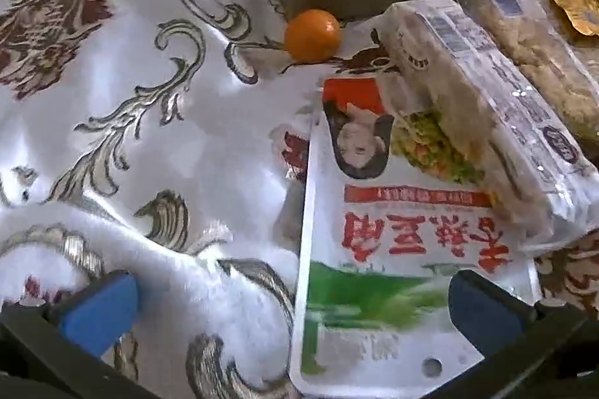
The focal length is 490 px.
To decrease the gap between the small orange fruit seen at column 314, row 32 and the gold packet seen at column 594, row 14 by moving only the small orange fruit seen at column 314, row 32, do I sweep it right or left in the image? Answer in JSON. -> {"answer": "right"}
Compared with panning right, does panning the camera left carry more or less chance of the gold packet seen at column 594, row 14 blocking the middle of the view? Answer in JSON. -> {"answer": "less"}
